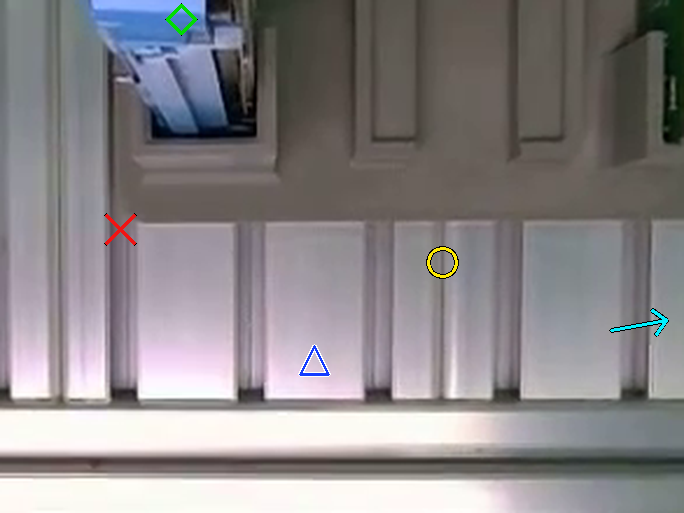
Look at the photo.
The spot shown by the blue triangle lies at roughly 286 mm from the camera.
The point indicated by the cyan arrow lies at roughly 297 mm from the camera.
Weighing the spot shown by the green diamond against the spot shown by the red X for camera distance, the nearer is the spot shown by the green diamond.
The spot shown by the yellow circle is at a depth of 291 mm.
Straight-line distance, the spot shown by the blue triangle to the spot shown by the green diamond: 164 mm.
